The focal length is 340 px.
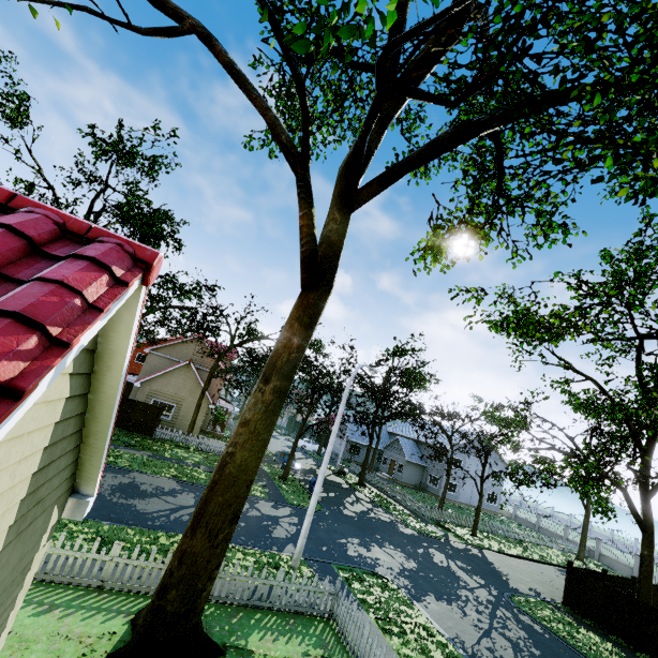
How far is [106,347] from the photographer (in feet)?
12.0

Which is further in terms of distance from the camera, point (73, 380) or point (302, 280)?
point (302, 280)

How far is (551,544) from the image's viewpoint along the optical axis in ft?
113

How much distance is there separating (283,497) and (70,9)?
23.6m

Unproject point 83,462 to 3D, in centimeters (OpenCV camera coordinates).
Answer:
(-355, 192, 490)

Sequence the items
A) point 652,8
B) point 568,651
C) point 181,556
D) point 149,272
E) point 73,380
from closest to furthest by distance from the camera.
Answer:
point 149,272 → point 73,380 → point 181,556 → point 652,8 → point 568,651

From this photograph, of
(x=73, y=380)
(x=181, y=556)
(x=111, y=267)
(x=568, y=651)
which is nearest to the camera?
(x=111, y=267)

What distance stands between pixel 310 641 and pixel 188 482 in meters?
12.7

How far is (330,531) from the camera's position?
743 inches

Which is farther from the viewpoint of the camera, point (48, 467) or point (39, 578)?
point (39, 578)

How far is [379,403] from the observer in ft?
122

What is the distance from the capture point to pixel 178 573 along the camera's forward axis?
24.1 ft

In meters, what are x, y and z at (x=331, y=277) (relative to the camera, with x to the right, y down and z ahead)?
(0.07, -1.50, 9.96)

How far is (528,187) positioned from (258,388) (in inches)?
444

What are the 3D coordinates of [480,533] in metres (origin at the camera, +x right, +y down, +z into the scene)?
(13.53, 18.27, 30.47)

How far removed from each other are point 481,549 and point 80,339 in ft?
104

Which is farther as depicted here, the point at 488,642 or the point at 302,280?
the point at 488,642

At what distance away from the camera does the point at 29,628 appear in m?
6.76

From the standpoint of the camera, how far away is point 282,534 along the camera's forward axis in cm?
1625

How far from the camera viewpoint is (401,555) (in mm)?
18587

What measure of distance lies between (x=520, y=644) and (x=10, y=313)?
18773 mm

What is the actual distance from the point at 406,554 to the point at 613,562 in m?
30.3

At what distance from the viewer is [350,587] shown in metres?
13.0
